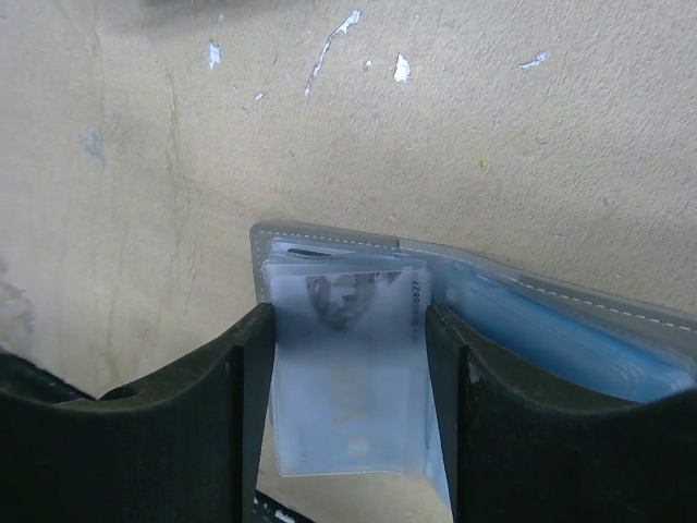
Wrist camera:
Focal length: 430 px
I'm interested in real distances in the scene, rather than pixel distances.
The distance separating the spot at pixel (648, 150) and the spot at pixel (338, 232) is roughly 10 cm.
The spot at pixel (648, 150) has a depth from the camera of 11 cm.
From the lens, the spot at pixel (338, 232) is about 16 cm away.
Between the spot at pixel (115, 461) and the spot at pixel (447, 123), the distance is 12 cm.
The spot at pixel (347, 393) is more remote from the camera than the spot at pixel (115, 461) by 11 cm.
